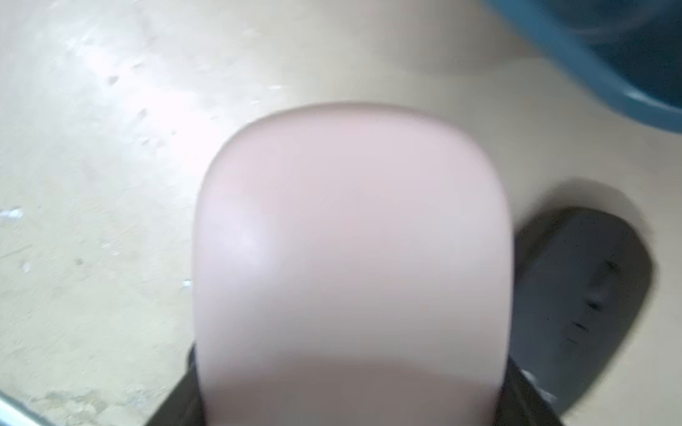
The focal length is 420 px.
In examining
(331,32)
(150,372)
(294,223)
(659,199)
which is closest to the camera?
(294,223)

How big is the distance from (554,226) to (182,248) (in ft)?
0.498

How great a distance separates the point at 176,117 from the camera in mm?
162

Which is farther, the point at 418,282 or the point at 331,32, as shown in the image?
the point at 331,32

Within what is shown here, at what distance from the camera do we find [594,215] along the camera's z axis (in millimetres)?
156

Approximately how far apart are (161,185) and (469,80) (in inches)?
5.11

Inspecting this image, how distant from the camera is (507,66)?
15.1 cm

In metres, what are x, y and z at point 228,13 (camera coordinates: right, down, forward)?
(-0.041, -0.068, 0.146)

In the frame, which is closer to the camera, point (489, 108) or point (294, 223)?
point (294, 223)

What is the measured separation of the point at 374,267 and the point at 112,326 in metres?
0.175

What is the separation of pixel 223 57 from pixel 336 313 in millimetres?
114

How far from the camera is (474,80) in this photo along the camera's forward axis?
15.4 cm

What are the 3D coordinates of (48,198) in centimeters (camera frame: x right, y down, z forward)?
(-12.1, -0.7, 17.8)

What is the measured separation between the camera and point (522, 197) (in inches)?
6.79

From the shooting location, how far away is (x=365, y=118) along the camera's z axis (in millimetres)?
72

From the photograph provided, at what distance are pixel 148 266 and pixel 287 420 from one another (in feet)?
0.443

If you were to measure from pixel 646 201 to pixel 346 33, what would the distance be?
0.140 meters

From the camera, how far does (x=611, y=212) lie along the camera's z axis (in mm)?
174

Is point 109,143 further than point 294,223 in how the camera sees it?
Yes

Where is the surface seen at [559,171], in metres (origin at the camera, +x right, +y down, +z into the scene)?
(0.089, -0.017, 0.168)

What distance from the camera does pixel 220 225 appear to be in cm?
7.3

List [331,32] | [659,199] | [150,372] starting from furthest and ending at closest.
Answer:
[150,372] → [659,199] → [331,32]

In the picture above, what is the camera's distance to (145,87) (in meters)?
0.158
